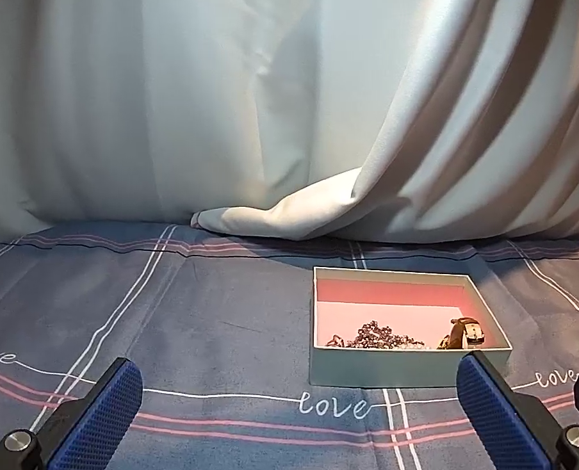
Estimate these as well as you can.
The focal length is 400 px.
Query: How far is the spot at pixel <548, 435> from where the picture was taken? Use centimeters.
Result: 6.5 cm
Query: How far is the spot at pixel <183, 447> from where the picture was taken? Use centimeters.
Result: 27.0 cm
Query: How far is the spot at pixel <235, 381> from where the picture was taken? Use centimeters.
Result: 35.1 cm
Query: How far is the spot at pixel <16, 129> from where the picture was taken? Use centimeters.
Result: 51.7 cm
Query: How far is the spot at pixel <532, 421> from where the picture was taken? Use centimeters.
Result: 7.1 cm
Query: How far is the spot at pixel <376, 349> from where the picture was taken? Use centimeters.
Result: 33.5 cm
